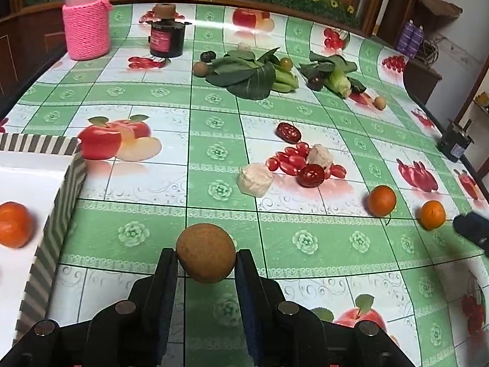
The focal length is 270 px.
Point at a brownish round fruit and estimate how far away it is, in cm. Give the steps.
Pixel: (204, 246)
Edge pixels: (191, 225), (222, 279)
Size in the image = √((222 − 191)² + (279 − 225)²) = 62 px
Real size ≈ 2.8 cm
Depth = focal length × real size / size in the image = 270 × 2.8 / 62 = 12.2 cm
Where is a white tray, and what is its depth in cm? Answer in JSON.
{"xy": [29, 169], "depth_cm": 20.4}
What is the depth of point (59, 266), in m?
0.17
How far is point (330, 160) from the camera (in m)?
0.25
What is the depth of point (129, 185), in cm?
22.3
